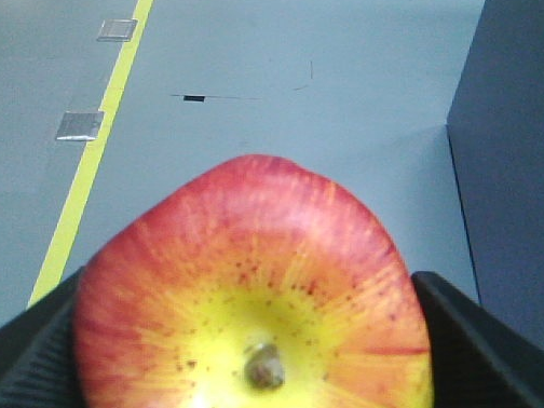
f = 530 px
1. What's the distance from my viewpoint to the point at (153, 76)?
Maybe 165.0 cm.
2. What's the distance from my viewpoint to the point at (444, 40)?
Maybe 168.8 cm.
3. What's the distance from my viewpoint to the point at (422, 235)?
Maybe 127.8 cm.
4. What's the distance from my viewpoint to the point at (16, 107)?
Maybe 158.7 cm.
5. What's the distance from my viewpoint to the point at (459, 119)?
Maybe 135.4 cm.
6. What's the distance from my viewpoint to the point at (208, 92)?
Maybe 159.6 cm.
